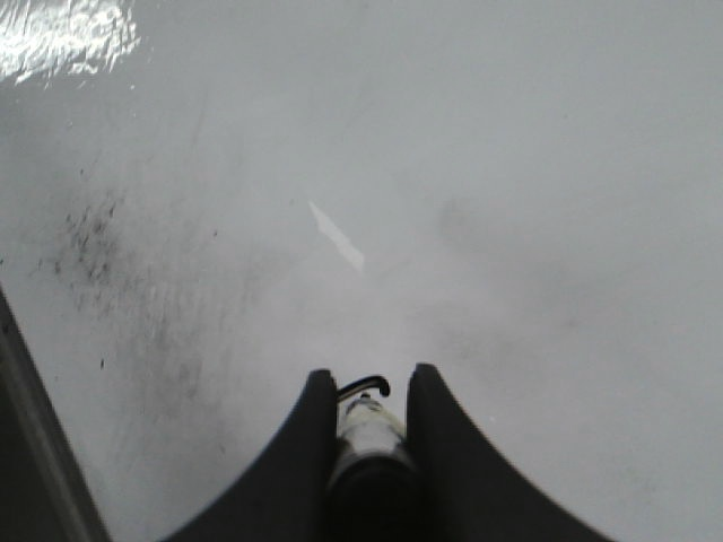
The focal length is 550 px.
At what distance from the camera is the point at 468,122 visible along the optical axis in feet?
0.72

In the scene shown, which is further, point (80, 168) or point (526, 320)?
point (80, 168)

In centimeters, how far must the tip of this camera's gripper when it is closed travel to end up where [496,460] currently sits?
4.3

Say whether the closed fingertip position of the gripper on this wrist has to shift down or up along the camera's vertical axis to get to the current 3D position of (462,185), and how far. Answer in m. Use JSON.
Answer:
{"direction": "up", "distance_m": 0.060}

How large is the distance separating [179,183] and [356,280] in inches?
4.48

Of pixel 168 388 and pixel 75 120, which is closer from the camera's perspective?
pixel 168 388

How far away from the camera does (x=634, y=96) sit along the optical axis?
0.20m

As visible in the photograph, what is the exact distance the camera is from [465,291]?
0.673ft

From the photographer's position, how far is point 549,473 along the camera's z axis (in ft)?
0.59

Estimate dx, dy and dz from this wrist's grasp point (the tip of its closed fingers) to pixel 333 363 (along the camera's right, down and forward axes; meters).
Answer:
(-0.014, 0.010, 0.104)

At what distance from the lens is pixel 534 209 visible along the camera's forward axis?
201 mm

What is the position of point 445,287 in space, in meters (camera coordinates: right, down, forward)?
(0.030, 0.011, 0.209)

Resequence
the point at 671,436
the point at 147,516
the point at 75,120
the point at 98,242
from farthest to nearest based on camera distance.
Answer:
1. the point at 75,120
2. the point at 98,242
3. the point at 147,516
4. the point at 671,436

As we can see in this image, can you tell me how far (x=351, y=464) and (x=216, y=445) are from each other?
0.17m

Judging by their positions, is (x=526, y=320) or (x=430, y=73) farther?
(x=430, y=73)

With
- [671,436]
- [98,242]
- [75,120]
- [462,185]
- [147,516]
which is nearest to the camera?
[671,436]

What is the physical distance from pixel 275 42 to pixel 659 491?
0.24 m

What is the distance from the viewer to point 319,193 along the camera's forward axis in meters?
0.24

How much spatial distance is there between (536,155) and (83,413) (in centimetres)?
23.6

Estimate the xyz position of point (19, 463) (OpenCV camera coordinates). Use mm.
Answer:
(-165, 98, 266)

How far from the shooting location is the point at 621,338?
0.593 ft

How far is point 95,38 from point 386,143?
214 millimetres

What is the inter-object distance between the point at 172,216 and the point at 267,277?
0.07m

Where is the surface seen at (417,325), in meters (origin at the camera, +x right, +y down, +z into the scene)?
(0.020, 0.025, 0.210)

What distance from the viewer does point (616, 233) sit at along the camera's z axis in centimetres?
18.9

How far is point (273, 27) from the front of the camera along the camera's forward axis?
27.5 cm

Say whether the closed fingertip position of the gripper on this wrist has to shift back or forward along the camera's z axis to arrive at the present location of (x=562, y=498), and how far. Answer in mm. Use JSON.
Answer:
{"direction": "forward", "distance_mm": 60}
